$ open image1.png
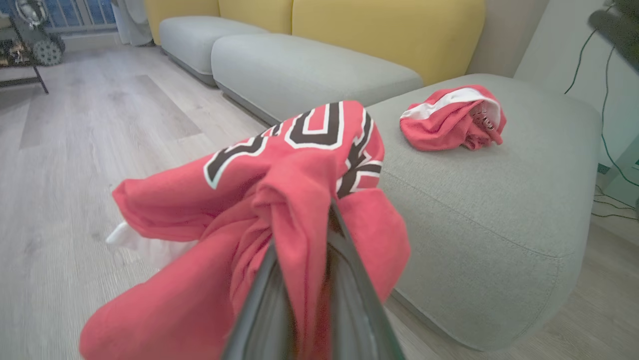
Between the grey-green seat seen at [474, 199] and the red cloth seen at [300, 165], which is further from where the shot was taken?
grey-green seat
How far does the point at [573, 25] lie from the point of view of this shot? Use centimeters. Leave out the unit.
102.7
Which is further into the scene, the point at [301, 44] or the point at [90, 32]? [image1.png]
point at [90, 32]
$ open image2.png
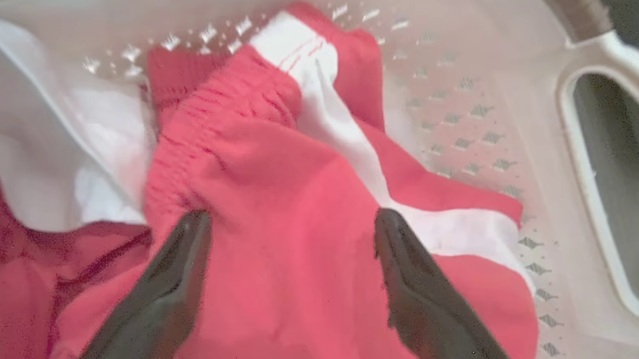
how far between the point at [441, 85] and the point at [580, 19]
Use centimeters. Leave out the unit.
5.8
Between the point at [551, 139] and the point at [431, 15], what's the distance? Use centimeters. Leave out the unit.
6.5
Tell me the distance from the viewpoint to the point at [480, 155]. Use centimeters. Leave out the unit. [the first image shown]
45.9
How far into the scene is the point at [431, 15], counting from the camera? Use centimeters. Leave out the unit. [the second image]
15.0
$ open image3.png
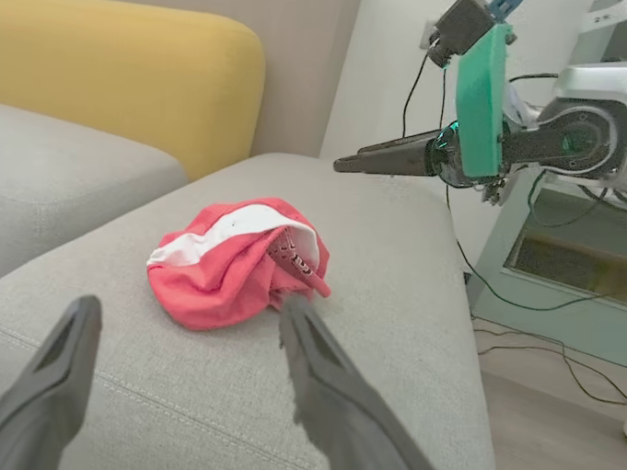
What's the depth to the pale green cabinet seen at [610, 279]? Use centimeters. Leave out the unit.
146.5
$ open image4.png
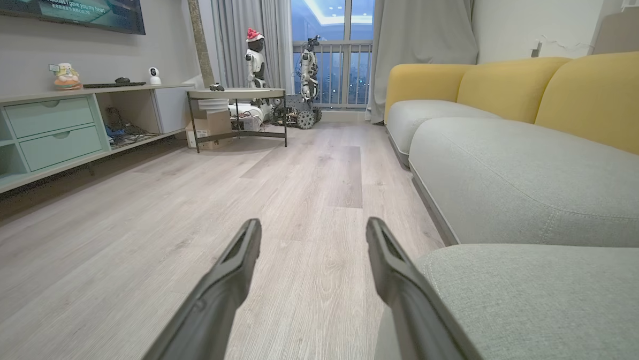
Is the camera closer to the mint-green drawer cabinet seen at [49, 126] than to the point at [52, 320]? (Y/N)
N
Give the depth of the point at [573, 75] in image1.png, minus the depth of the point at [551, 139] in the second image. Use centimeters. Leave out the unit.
92.6
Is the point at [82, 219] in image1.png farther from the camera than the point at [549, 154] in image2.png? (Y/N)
Y
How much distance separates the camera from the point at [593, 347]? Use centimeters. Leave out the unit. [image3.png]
146.8
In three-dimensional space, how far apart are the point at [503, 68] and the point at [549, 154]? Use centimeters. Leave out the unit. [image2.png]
3.8
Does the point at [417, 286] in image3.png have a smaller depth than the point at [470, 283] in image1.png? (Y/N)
N
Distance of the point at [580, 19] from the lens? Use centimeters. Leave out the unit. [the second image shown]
12.7
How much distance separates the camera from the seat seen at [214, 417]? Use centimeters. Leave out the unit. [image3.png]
35.9
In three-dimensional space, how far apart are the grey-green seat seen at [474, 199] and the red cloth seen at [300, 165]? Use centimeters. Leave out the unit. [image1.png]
40.6
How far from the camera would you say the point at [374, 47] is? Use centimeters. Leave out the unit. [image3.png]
149.6
